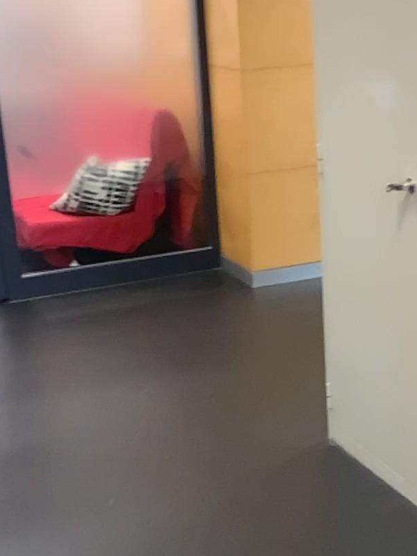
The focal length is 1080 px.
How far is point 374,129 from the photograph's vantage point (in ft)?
9.84

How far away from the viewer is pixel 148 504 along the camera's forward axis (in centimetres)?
326

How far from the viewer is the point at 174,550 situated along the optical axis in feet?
9.81

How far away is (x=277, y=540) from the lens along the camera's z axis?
9.85 feet

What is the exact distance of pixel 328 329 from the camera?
341cm

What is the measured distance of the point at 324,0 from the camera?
308 centimetres

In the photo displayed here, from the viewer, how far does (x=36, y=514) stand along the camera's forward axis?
10.7 ft

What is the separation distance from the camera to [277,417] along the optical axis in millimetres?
3838
